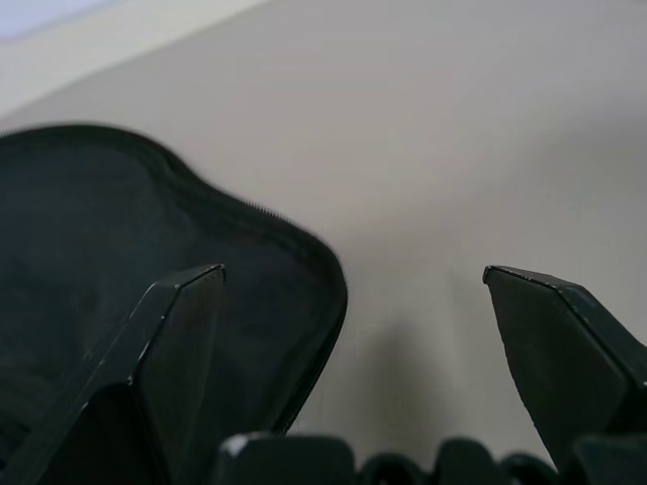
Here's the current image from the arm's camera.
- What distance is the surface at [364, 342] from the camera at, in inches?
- 5.5 inches.
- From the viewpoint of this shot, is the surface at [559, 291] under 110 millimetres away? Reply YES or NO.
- YES.
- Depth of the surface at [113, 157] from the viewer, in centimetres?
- 21.4 centimetres.
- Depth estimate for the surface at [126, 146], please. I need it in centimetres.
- 21.7 centimetres.
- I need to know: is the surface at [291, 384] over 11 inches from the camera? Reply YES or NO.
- NO.
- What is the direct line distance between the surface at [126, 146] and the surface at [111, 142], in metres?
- 0.012 metres.
